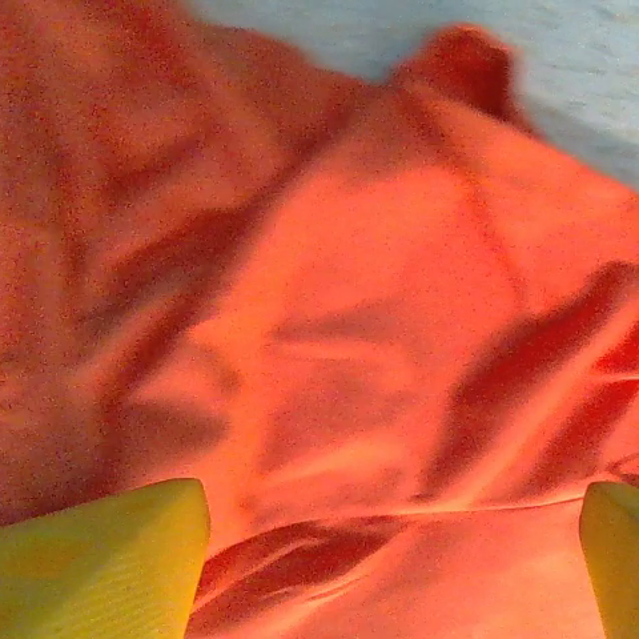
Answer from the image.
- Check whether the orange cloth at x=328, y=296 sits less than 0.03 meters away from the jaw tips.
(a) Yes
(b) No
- (b)
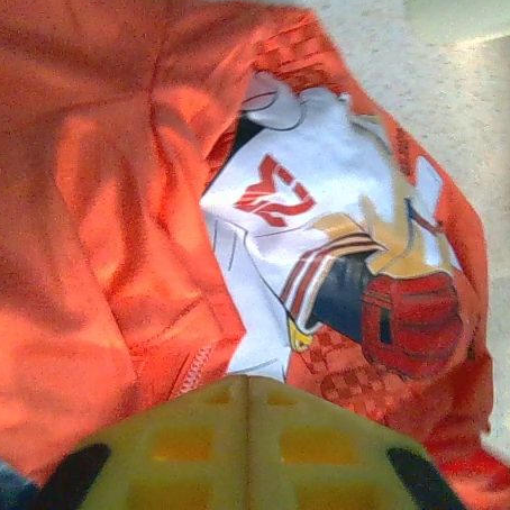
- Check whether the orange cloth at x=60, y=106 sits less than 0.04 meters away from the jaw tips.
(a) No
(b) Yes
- (a)
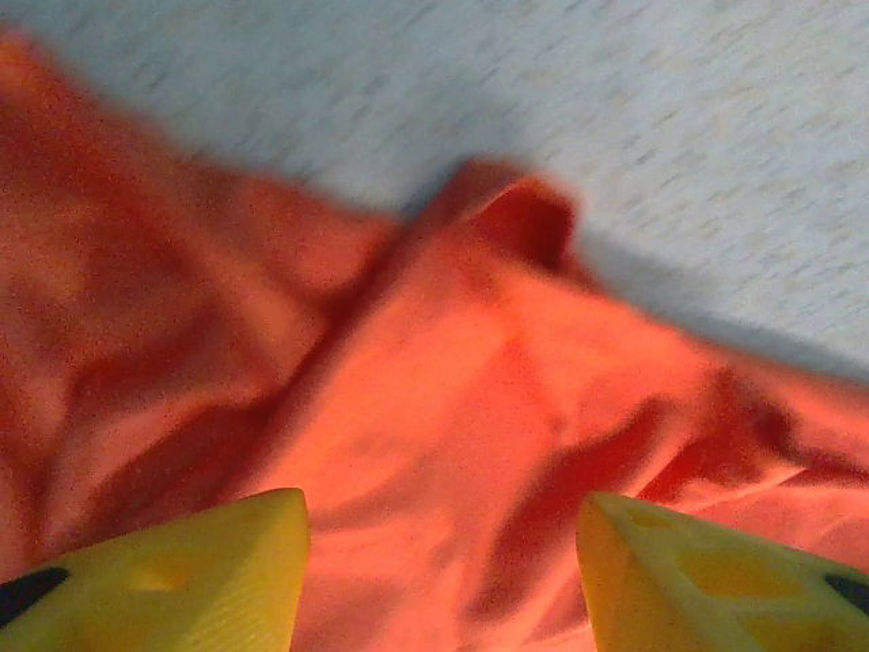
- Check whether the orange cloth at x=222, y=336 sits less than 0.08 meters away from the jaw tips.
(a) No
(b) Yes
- (b)
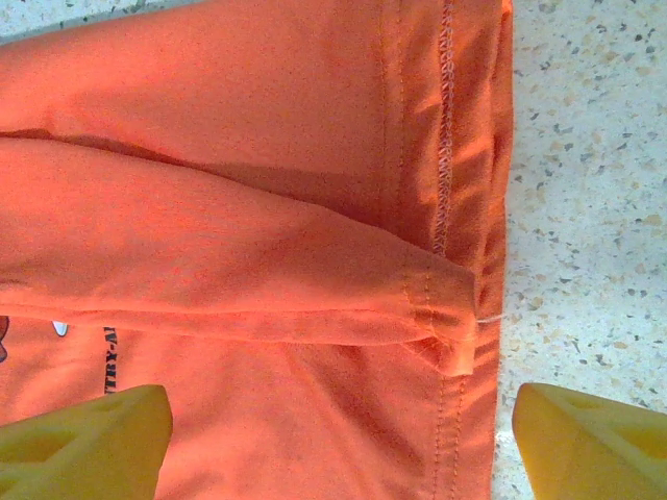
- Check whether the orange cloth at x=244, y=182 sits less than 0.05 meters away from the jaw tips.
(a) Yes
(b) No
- (b)
